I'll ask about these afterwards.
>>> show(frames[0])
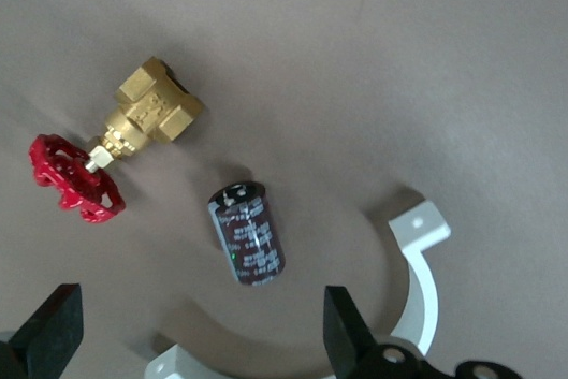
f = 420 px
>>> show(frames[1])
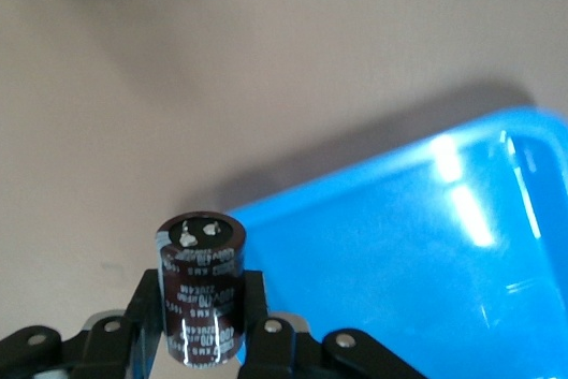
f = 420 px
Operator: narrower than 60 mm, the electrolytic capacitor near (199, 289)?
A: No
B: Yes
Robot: B
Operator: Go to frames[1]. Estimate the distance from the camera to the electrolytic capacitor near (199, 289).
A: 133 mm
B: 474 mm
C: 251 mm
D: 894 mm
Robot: A
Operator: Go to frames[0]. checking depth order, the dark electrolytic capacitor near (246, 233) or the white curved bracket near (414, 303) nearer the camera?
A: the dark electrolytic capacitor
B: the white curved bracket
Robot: A
